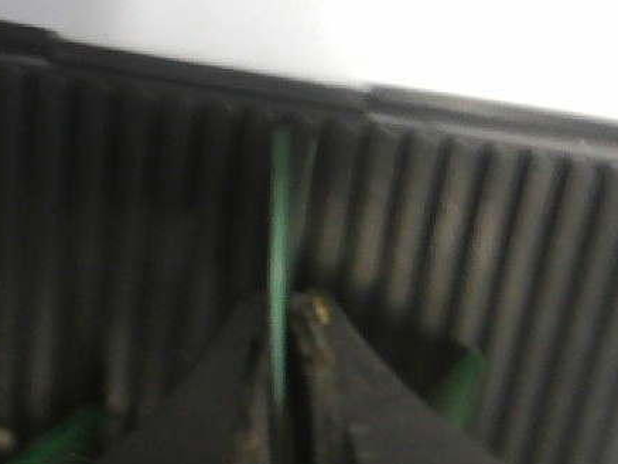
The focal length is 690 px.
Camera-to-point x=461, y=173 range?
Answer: 167 mm
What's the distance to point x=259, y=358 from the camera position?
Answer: 102 mm
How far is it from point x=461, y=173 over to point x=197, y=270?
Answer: 68 mm
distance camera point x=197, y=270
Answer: 171 mm
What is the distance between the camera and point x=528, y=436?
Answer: 189 mm
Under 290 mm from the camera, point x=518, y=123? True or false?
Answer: true
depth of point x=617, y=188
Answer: 169 mm
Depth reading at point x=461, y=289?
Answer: 177 mm
